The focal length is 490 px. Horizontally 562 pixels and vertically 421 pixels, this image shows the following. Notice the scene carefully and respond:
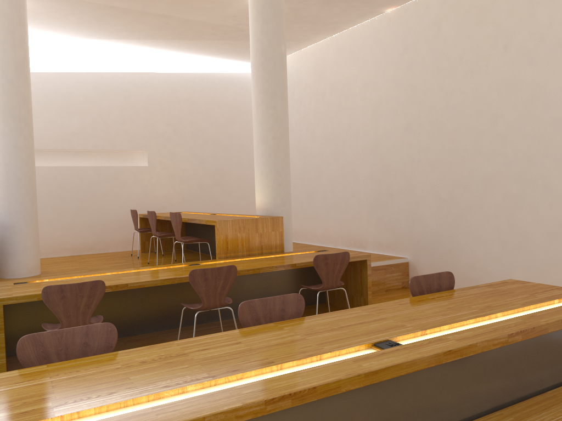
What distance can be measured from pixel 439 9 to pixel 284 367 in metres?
4.95

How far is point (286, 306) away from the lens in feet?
8.42

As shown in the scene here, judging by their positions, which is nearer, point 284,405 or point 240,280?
point 284,405

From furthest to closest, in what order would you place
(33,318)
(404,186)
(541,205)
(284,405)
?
(404,186) → (541,205) → (33,318) → (284,405)

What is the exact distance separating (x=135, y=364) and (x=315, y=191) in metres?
6.11

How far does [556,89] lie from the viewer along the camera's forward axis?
4355 millimetres

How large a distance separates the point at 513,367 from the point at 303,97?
642 cm

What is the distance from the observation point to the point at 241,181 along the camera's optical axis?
29.3ft

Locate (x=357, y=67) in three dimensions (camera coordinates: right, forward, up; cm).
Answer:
(105, 675, 199)

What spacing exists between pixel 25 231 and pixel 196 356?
4.45 m

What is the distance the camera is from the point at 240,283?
4.87 metres

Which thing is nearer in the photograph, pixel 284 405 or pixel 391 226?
pixel 284 405

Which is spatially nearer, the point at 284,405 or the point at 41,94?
the point at 284,405

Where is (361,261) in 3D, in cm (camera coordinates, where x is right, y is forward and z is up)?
(80, 482, -50)

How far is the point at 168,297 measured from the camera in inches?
178

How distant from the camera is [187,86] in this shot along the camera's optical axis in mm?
8401

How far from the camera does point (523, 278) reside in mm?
4720

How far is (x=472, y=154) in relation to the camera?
5169 mm

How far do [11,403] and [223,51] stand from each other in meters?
7.22

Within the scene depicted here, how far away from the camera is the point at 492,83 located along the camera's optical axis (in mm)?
4922

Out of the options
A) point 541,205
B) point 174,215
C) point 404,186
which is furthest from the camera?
point 404,186

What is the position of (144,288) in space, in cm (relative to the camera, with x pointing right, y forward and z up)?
(-124, 440, -71)

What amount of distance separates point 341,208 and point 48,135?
4.54 meters
